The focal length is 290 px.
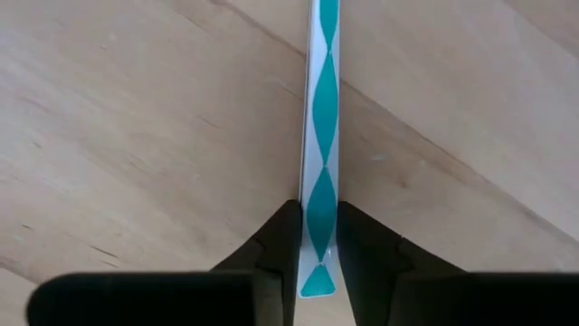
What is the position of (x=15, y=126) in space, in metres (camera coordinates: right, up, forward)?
(-0.101, 0.014, 0.107)

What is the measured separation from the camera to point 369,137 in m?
0.102

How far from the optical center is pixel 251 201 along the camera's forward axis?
0.110m

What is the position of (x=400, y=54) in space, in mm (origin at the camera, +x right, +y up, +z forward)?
(35, 36, 95)

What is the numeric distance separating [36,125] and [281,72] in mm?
92

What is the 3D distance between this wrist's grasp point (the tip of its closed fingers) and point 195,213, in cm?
4.7

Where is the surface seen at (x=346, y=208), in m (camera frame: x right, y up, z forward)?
(0.018, -0.014, 0.097)

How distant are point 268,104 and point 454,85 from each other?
63 mm

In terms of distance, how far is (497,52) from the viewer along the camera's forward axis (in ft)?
0.307

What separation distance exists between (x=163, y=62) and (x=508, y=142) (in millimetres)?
122

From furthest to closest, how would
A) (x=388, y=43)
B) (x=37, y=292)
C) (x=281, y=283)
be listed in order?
(x=388, y=43)
(x=281, y=283)
(x=37, y=292)

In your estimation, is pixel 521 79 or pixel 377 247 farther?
pixel 521 79

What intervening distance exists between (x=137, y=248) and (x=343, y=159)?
8.9cm

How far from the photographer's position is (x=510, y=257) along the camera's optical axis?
11.2 cm

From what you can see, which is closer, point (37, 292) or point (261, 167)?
point (37, 292)

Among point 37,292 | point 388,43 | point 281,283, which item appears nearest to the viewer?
point 37,292

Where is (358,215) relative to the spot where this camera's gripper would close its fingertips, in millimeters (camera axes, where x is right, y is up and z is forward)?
(11, 4, -18)

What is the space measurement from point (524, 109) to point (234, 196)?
0.345ft

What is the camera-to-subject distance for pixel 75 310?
35 millimetres

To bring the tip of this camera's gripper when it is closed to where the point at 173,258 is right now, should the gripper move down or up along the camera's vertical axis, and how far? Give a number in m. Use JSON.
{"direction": "down", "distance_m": 0.019}

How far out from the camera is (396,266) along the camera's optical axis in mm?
61

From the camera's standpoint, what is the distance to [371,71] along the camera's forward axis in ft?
0.317

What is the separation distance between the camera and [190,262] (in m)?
0.118

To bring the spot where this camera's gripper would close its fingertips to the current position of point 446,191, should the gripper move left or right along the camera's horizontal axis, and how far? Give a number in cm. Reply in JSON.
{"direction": "right", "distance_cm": 4.6}

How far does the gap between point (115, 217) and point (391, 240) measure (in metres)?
0.103

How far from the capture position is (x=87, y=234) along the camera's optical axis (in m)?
0.117

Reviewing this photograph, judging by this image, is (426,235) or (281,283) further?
(426,235)
